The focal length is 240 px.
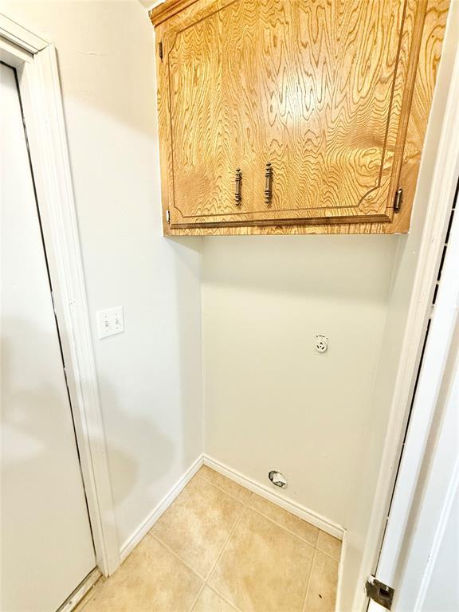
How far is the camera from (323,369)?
3.88ft

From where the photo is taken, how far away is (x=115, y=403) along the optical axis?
3.50 ft

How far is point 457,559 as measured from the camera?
0.35m

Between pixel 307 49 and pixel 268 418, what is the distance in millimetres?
1588

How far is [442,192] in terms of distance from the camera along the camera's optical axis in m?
0.42

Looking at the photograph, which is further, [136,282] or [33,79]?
[136,282]

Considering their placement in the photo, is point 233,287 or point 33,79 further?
point 233,287

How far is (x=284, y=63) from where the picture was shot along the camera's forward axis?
769mm

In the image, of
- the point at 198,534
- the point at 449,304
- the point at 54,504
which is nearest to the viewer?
the point at 449,304

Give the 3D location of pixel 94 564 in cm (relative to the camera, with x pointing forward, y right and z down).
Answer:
(113, -63, 121)

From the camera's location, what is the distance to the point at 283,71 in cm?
77

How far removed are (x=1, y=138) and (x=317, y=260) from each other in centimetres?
117

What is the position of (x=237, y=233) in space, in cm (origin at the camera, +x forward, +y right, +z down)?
(98, 3, -29)

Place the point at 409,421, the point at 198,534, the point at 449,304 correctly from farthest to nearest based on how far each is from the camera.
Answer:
the point at 198,534 > the point at 409,421 > the point at 449,304

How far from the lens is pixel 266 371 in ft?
4.45

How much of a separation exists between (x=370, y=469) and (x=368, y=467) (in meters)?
0.06

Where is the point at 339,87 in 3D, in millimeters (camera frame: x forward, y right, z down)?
(709, 322, -642)

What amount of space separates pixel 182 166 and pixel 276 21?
53cm

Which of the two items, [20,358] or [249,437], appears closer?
[20,358]

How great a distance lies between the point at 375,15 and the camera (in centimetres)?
64

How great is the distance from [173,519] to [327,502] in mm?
872

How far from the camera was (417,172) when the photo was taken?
655 mm

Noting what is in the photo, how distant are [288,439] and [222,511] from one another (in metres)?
0.60
